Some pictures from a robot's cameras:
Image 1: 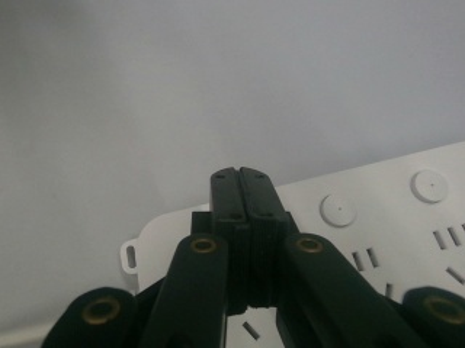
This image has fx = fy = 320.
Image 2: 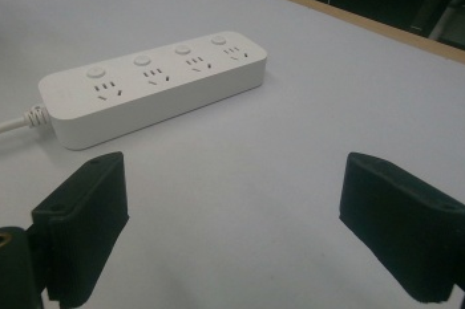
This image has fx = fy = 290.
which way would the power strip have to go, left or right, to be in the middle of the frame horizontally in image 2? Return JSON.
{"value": "right"}
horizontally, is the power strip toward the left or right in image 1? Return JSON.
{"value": "right"}
